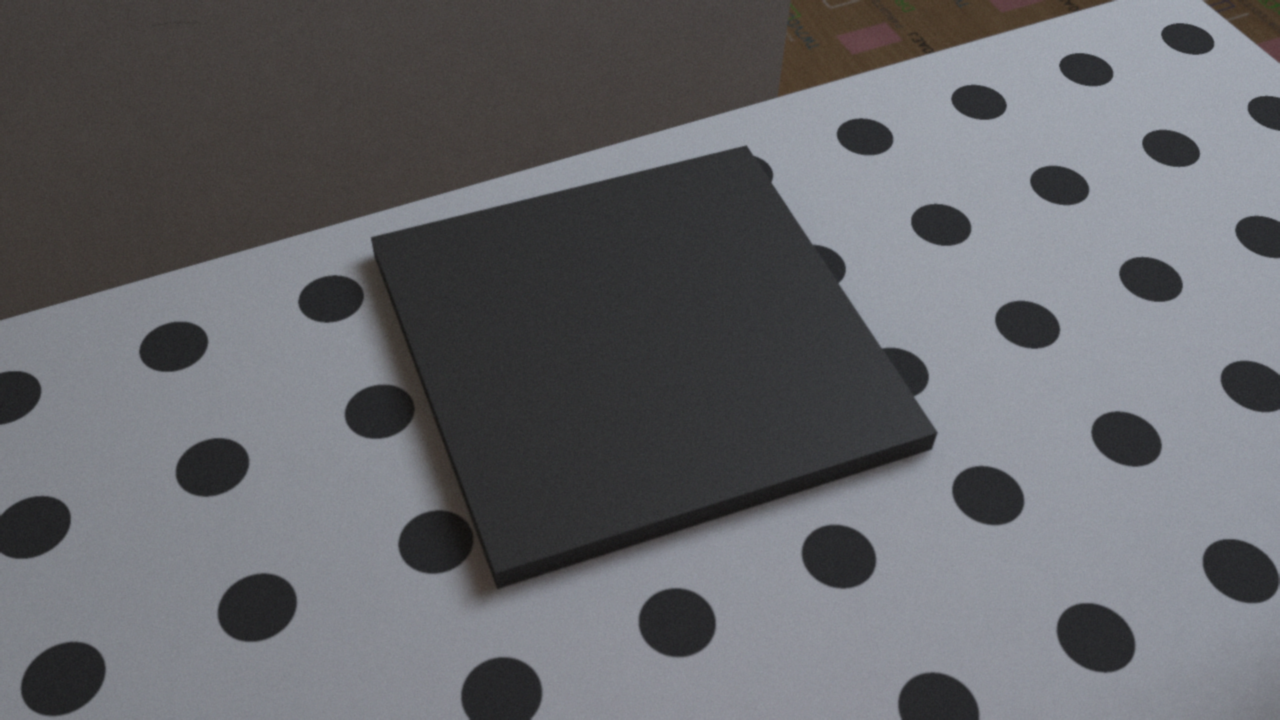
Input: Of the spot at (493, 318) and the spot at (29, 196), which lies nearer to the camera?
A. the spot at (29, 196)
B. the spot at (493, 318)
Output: B. the spot at (493, 318)
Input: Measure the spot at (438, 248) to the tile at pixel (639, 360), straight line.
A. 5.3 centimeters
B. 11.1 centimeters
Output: A. 5.3 centimeters
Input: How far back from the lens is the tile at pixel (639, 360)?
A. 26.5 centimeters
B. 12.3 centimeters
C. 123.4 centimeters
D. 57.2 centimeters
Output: A. 26.5 centimeters
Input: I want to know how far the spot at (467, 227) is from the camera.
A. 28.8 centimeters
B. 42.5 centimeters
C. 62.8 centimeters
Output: A. 28.8 centimeters
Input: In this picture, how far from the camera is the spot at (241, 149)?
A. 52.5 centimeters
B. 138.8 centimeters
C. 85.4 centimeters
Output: A. 52.5 centimeters
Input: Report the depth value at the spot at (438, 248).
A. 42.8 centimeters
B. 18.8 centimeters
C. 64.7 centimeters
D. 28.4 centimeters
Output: D. 28.4 centimeters
